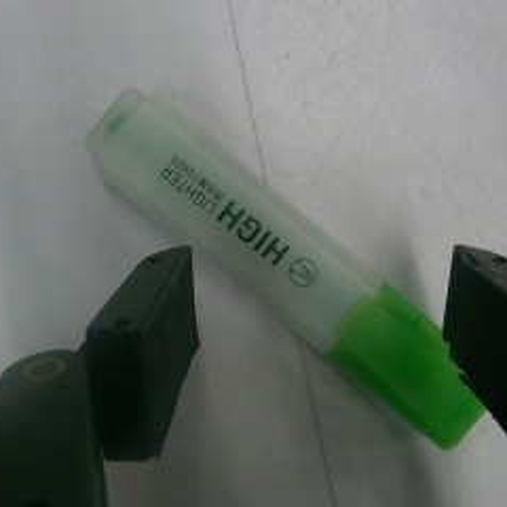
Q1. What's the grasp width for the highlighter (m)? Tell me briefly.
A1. Close to 0.023 m.

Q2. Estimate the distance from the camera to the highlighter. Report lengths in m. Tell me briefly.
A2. 0.119 m, roughly.

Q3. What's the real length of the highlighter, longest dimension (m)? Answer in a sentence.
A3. It's 0.121 m long.

